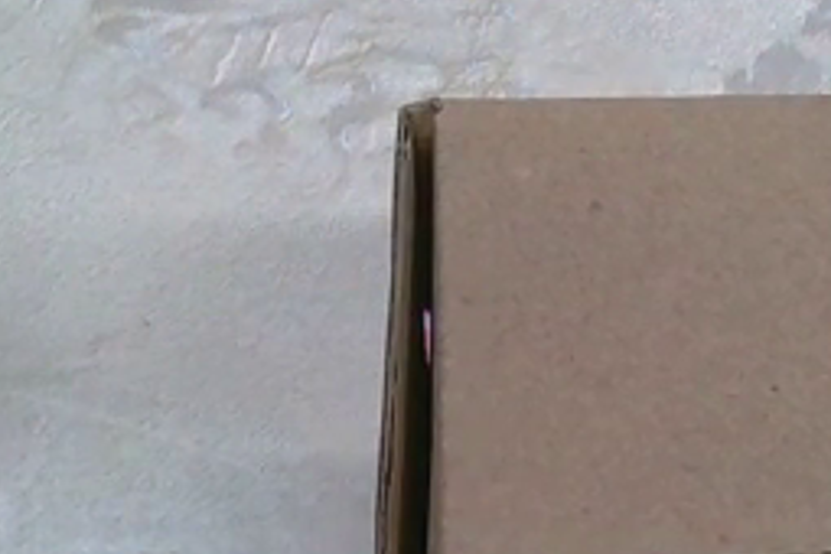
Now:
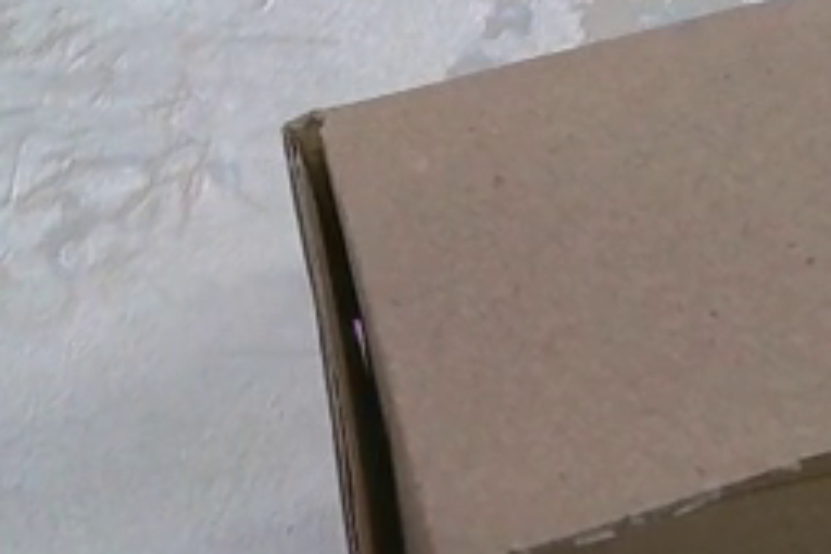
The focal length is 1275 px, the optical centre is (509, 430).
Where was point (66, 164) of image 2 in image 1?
[366, 47]
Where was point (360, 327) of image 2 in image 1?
moved
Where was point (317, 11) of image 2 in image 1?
out of view
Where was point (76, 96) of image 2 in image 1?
out of view
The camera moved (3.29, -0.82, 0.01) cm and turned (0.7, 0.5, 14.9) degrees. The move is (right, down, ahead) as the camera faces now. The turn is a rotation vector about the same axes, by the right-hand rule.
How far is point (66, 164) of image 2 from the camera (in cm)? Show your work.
In image 1: (366, 47)
Lens distortion: small
With the camera's turn undone = (366, 47) rotated by (-0.7, -0.5, -14.9) degrees = (264, 114)
Parallax in x = 264 − 66 = 198 px
Pixels from centre = 264 − 509 = -245 px
Depth = (focal length × move right − pixels from centre × move ahead) ÷ parallax = (1275 × 3.29 − (-245) × 0.01) ÷ 198 = (4194.75 − (-2.45)) ÷ 198 = 4197.2 ÷ 198 = 21.2 cm
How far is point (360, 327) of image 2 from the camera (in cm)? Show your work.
In image 1: it moved, so can't triangulate
Estimated depth ≈ 12.7 cm
